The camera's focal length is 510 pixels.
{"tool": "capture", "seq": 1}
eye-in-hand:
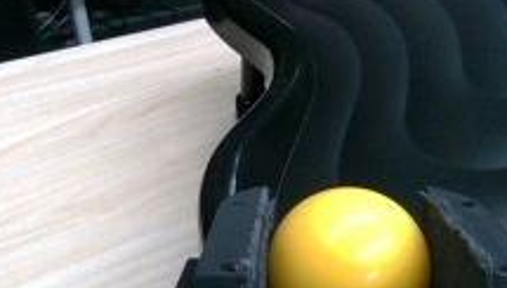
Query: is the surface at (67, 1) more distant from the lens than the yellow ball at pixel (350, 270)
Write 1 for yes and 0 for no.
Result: 1
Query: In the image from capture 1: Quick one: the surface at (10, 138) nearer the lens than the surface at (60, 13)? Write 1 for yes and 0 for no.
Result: 1
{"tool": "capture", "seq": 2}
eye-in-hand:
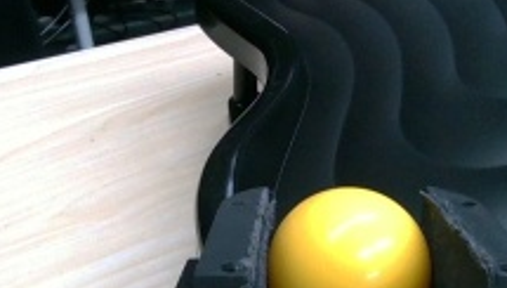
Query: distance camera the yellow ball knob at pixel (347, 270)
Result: ~3.2 inches
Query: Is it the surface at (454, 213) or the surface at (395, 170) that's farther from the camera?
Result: the surface at (395, 170)
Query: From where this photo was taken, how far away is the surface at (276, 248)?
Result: ~3.6 inches
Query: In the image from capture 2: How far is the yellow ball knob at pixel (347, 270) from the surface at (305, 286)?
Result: ~0.3 inches
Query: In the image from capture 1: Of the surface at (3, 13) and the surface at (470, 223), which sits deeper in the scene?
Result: the surface at (3, 13)
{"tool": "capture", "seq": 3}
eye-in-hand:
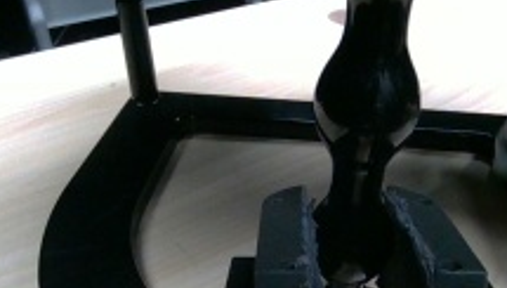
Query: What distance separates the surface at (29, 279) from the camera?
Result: ~9.1 inches
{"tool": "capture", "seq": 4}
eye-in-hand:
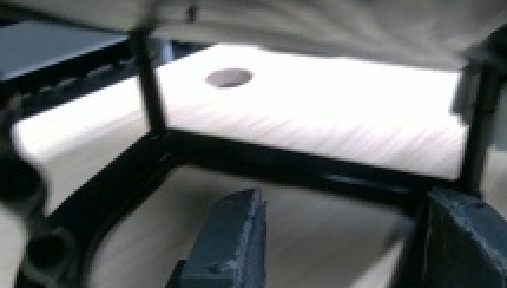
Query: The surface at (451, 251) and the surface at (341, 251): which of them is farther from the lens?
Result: the surface at (341, 251)
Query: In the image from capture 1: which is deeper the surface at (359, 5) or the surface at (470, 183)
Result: the surface at (359, 5)
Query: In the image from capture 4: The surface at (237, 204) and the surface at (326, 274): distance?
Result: ~8.5 inches
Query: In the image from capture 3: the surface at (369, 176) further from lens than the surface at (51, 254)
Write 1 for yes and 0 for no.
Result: 0
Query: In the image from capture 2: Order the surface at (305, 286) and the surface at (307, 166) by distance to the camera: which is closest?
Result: the surface at (305, 286)
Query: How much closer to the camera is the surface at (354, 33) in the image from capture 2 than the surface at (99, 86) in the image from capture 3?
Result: 7.4 inches
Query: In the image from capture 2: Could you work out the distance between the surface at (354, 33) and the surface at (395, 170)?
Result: ~3.0 inches
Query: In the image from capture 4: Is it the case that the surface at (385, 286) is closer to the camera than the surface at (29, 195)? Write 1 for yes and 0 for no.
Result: 0
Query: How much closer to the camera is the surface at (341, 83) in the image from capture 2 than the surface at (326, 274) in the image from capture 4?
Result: 4.8 inches
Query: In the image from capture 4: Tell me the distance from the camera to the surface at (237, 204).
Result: ~4.0 inches
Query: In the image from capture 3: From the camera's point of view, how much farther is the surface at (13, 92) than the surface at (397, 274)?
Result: ~11.5 inches
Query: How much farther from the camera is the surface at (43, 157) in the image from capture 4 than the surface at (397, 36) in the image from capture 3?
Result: 14.5 inches
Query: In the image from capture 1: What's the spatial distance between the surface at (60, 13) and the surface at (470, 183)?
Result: ~69.7 inches
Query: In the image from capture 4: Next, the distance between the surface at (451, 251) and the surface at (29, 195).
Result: ~4.7 inches
